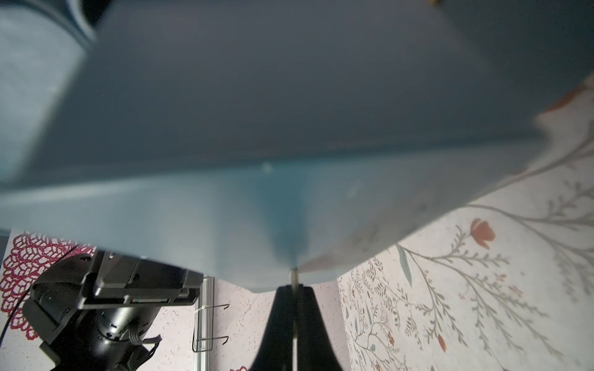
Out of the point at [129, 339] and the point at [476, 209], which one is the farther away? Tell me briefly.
Probably the point at [129, 339].
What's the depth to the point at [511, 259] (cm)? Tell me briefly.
10.9 cm.
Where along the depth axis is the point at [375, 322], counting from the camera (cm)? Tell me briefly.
Roughly 30.3 cm from the viewpoint.
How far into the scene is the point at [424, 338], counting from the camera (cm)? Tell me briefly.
The camera is 18.9 cm from the point at [424, 338].
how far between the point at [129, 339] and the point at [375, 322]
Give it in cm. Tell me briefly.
About 30.9 cm apart.
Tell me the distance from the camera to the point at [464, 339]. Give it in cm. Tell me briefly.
About 14.5 cm from the camera.
